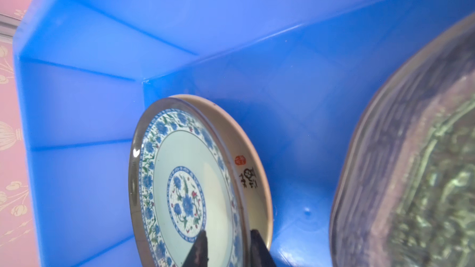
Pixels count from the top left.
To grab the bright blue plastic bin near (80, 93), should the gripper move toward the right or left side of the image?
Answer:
left
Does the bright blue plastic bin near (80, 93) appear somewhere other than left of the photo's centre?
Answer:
no
